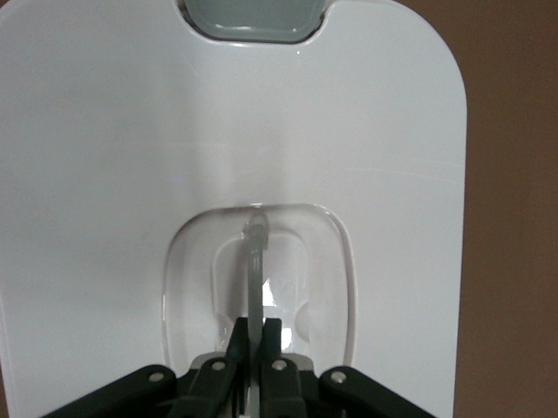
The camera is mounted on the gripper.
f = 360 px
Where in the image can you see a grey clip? (251,15)
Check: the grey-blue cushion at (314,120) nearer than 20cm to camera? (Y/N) I can't find the grey-blue cushion in this picture.
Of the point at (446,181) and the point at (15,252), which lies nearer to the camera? The point at (15,252), it seems.
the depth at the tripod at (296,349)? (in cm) I don't see any tripod in this image.
